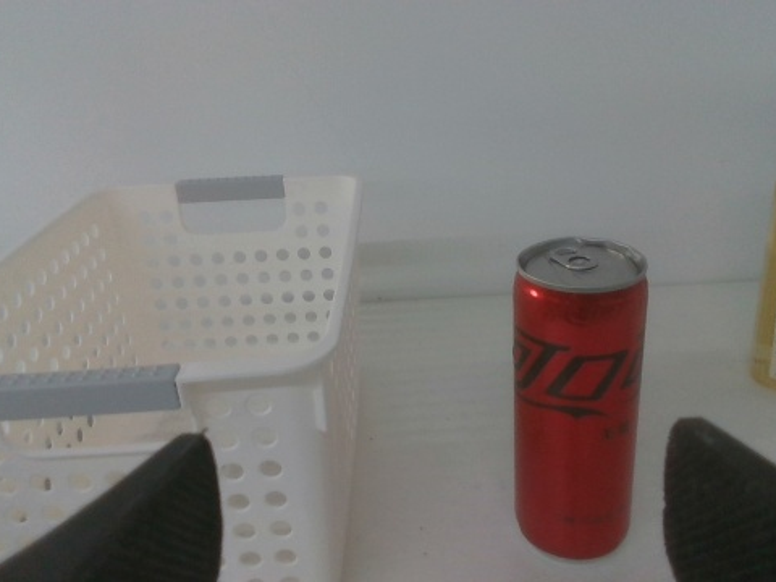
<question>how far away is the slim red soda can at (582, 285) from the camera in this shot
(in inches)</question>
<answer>11.1 in</answer>
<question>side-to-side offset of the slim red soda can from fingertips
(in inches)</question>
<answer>2.3 in to the right</answer>
